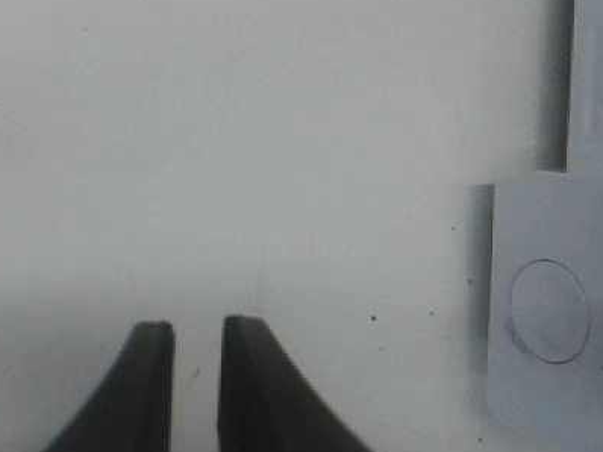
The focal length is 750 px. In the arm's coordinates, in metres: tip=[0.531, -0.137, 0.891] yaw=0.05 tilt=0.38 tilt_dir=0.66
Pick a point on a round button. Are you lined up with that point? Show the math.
Round button: at (549, 299)
Going straight down, the gripper lands at: (56, 207)
Error right in the image: about 0.162 m
Error up in the image: about -0.031 m
Image right, in the arm's axes = (cos(yaw), sin(yaw)) = (cos(0.05), sin(0.05)) = (0.999, 0.050)
Image up, in the arm's axes = (-sin(yaw), cos(yaw)) = (-0.050, 0.999)
Move = error right * image right + error up * image up = 0.162 * (0.999, 0.050) + (-0.031) * (-0.050, 0.999) = (0.163, -0.023) m
Target = tip + move = (0.531, -0.137) + (0.163, -0.023) = (0.694, -0.160) m
Distance to move = sqrt(0.163^2 + (-0.023)^2) = 0.165 m
Lined up (within 0.02 m)? 0.165 >= 0.02, so no
